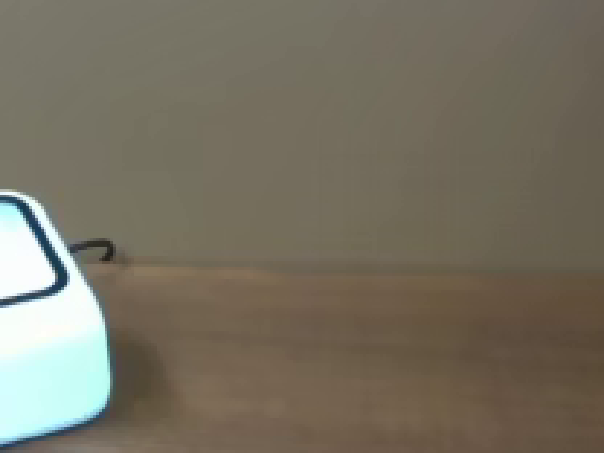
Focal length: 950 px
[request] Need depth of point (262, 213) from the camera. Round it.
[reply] 63 cm
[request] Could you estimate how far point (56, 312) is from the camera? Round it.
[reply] 43 cm
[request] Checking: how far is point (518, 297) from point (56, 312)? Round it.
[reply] 30 cm
